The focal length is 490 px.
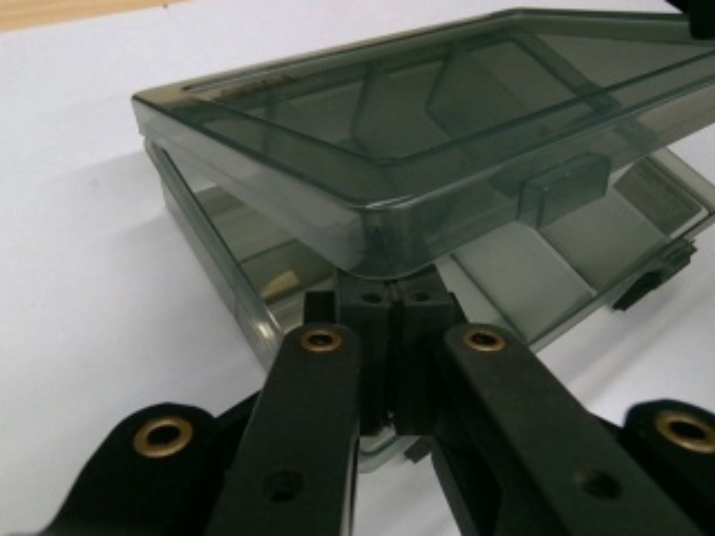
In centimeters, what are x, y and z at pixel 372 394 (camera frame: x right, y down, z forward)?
(0.3, 2.2, 8.6)

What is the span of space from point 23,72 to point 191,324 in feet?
0.51

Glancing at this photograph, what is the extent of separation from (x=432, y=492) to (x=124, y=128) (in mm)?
193

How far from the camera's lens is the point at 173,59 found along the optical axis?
0.24m

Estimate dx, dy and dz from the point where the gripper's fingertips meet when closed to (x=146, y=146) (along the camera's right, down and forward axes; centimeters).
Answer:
(-7.9, -4.4, 5.2)

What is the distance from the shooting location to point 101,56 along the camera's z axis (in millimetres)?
234

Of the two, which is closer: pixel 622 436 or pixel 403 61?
pixel 622 436

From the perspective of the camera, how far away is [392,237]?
0.274 feet

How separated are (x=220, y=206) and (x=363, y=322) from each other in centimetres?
12.8

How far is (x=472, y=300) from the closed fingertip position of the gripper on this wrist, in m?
0.10

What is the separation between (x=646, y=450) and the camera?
0.195 ft

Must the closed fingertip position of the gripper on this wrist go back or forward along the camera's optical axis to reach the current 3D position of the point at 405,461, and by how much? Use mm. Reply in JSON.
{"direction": "forward", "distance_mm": 47}

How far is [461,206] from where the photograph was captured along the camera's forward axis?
88 mm

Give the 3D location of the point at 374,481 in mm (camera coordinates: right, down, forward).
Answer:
(5, 67, 153)

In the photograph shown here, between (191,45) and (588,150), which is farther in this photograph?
(191,45)

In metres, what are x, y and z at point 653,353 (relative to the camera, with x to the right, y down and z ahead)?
(0.124, 0.036, 0.206)

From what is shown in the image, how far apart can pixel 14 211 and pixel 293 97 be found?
11.4 cm

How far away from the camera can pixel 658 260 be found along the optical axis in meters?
0.19

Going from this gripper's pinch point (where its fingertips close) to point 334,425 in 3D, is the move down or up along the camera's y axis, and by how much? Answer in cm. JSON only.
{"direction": "down", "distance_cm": 1.7}

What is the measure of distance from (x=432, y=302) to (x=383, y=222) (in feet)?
0.05

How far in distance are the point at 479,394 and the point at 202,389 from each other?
11.6 cm

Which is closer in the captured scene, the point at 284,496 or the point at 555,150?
the point at 284,496

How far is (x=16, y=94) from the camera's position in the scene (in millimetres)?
209

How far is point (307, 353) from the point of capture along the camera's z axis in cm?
7.2

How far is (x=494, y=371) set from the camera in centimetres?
6.9

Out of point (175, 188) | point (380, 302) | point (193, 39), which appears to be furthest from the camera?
point (193, 39)

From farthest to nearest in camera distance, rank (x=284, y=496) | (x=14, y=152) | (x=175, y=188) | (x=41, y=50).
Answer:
1. (x=41, y=50)
2. (x=14, y=152)
3. (x=175, y=188)
4. (x=284, y=496)
